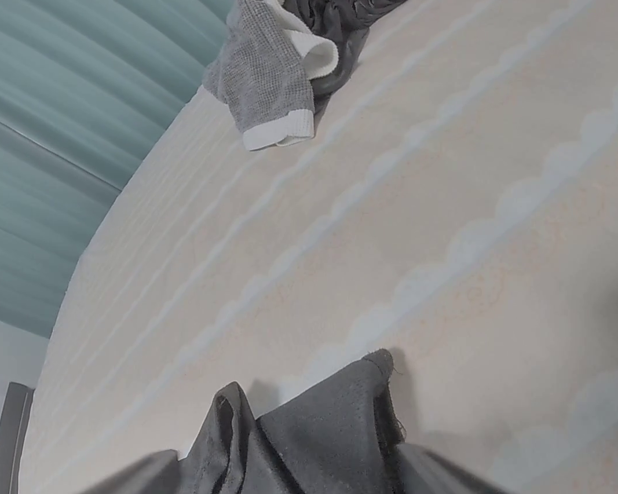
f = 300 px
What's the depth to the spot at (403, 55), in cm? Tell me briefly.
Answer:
23.2 centimetres or so.
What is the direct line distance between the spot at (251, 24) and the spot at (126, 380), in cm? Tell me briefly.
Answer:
37.4 centimetres
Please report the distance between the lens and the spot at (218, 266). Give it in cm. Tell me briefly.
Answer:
24.5 centimetres.
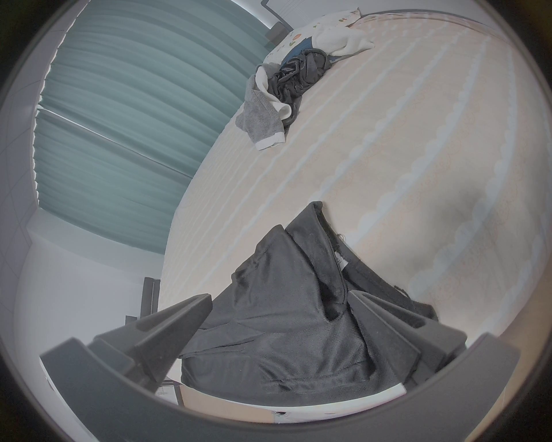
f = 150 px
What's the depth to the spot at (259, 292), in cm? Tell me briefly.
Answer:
19.8 centimetres or so.
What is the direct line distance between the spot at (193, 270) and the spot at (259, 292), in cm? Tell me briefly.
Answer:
36.4 centimetres
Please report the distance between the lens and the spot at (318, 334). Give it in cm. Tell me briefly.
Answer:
12.5 centimetres.
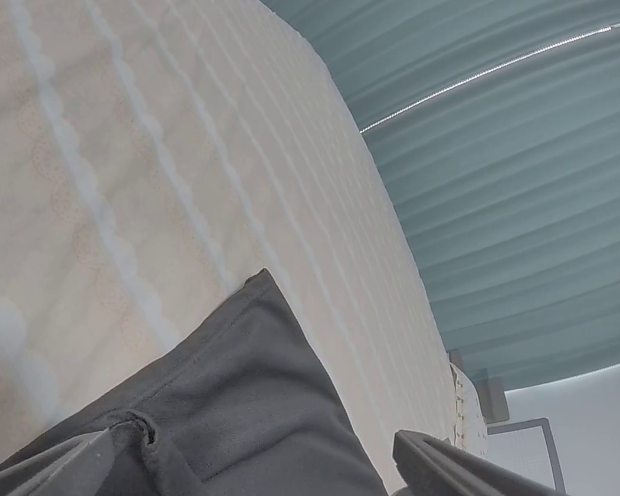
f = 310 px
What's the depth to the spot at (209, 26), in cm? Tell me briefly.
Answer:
38.5 centimetres or so.
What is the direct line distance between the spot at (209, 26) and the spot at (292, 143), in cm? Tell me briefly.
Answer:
21.7 centimetres
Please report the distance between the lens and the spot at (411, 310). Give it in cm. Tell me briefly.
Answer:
86.6 centimetres.
